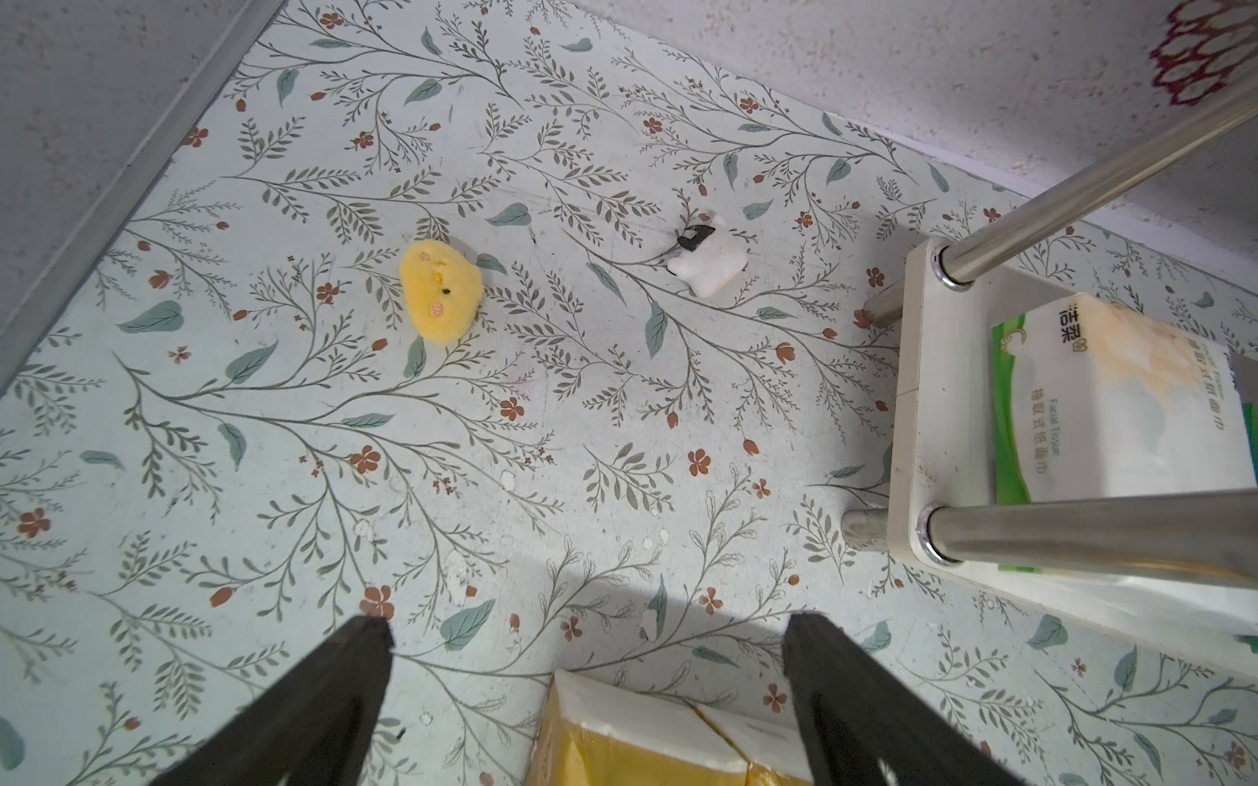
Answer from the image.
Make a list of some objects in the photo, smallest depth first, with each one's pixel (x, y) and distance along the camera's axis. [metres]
1. yellow tissue pack: [592, 733]; 0.180 m
2. white shelf rack: [943, 452]; 0.243 m
3. yellow plush toy: [443, 291]; 0.265 m
4. white plush toy: [710, 259]; 0.299 m

